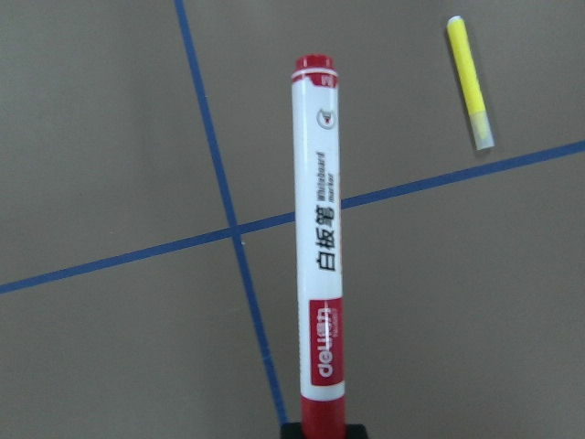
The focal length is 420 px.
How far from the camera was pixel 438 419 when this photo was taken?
41.4 cm

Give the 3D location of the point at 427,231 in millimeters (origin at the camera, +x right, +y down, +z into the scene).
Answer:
(132, 10, 415)

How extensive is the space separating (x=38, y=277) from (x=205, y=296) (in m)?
0.191

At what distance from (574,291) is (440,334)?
5.12 inches

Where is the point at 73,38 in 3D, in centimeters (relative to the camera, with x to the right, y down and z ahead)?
(-24.0, -20.0, 46.3)

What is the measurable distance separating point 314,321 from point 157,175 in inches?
13.88

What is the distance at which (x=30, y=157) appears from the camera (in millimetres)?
470

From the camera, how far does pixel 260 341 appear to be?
436mm

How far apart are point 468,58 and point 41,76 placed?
1.477 feet

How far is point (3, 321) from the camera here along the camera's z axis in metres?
0.475

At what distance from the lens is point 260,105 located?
0.437m

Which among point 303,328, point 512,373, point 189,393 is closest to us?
point 303,328

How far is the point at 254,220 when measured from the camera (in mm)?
437

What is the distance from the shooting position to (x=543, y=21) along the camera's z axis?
403 mm

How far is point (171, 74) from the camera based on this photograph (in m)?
0.449

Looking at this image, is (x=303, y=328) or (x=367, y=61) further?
(x=367, y=61)

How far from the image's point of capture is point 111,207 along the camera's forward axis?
1.501 feet

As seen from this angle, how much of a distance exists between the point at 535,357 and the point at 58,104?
1.824 feet

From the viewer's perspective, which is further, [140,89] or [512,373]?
[140,89]

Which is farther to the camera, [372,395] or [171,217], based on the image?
[171,217]

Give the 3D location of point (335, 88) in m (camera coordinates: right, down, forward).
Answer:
(0.015, -0.046, 0.146)

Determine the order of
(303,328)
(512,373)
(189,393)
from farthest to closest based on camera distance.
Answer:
(189,393)
(512,373)
(303,328)

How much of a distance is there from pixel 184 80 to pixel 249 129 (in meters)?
0.089
